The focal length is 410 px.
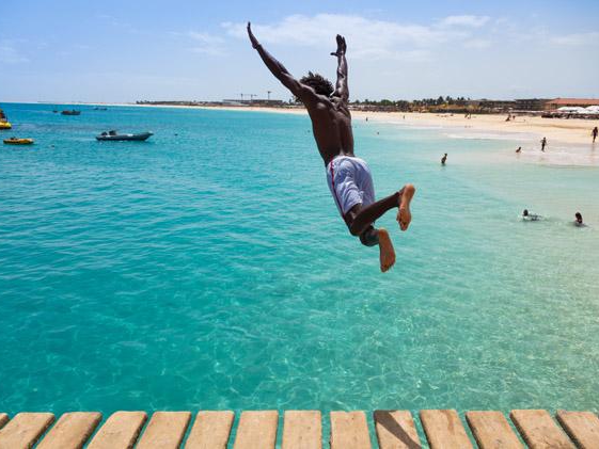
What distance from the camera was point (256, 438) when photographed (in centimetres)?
374

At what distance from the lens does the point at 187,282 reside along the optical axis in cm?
1288

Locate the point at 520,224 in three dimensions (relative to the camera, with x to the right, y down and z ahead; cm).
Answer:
(1017, 0, 1920)

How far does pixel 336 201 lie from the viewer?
4.56 meters

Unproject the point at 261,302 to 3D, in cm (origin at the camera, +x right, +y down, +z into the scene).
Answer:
(-109, 220, 1160)

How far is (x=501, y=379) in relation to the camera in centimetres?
858

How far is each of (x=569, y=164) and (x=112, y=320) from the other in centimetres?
3921

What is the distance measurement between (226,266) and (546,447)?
1149cm

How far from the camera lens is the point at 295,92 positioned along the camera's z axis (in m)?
5.01

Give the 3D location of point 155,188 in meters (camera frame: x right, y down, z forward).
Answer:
(-9.69, -2.44, 27.39)

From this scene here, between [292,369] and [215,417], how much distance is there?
506 centimetres

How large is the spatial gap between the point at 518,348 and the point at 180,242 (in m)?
12.3

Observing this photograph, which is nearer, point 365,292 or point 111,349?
point 111,349

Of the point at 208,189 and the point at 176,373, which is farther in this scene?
the point at 208,189

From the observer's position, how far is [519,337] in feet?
32.7

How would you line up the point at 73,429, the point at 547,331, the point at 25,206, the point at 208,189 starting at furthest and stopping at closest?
the point at 208,189 > the point at 25,206 > the point at 547,331 > the point at 73,429

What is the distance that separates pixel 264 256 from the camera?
15113 mm

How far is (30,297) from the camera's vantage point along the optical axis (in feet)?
38.5

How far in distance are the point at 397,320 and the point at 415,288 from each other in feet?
6.86

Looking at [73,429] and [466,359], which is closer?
[73,429]

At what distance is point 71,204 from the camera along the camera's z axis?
22.4m

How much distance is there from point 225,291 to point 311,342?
3663 mm

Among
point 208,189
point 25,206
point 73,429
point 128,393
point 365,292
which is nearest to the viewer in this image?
point 73,429
